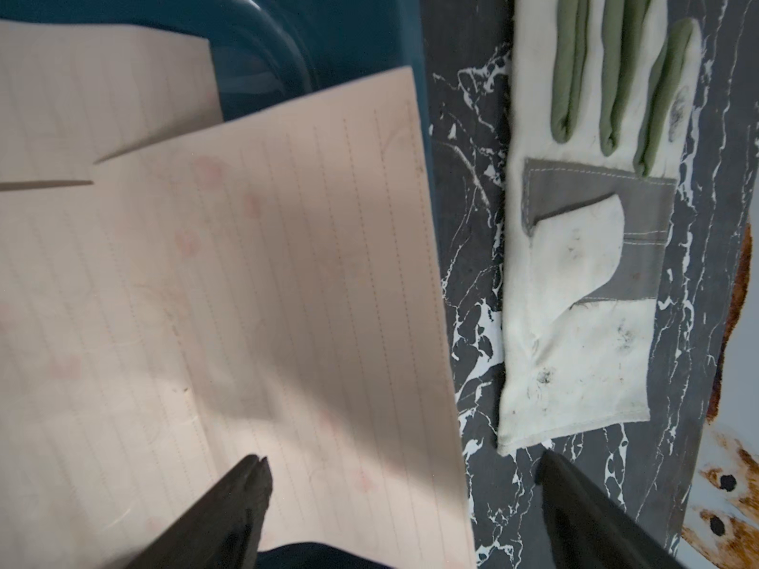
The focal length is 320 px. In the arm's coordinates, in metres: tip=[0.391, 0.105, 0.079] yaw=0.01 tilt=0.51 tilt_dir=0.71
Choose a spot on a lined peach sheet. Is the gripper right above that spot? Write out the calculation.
Lined peach sheet: at (75, 93)
Going straight down, the gripper lands at: (403, 463)
Offset right in the picture ≈ -0.086 m
Offset up in the picture ≈ 0.103 m
Picture right, in the arm's axes = (cos(yaw), sin(yaw)) = (cos(0.01), sin(0.01)) = (1.000, 0.010)
Picture up, in the arm's axes = (-sin(yaw), cos(yaw)) = (-0.010, 1.000)
Move = offset right × picture right + offset up × picture up = -0.086 × (1.000, 0.010) + 0.103 × (-0.010, 1.000) = (-0.087, 0.102) m
New position = tip + move = (0.391, 0.105) + (-0.087, 0.102) = (0.304, 0.207) m
Length of the move = √((-0.087)² + 0.102²) = 0.134 m
Lined up (within 0.02 m)? 0.134 ≥ 0.02, so no
